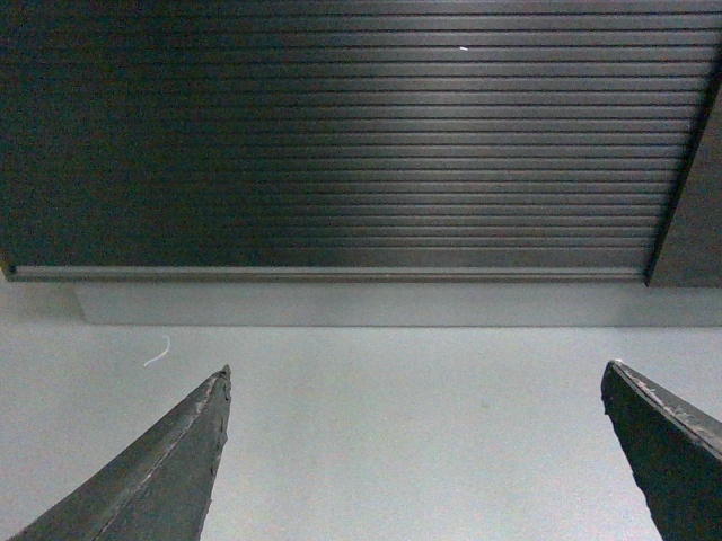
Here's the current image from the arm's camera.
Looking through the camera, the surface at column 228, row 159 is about 33.2 inches away.
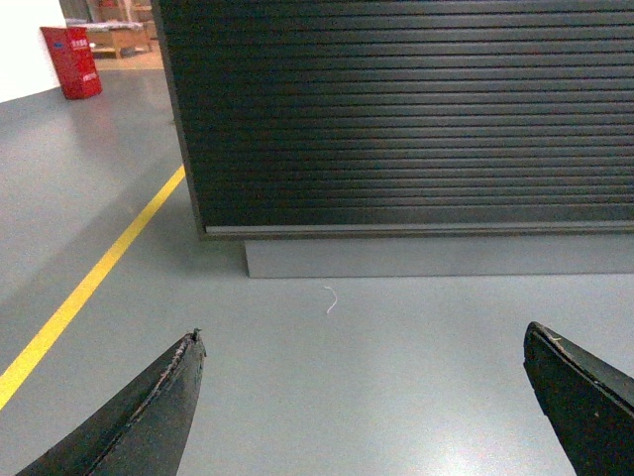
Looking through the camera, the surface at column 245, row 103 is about 31.8 inches away.
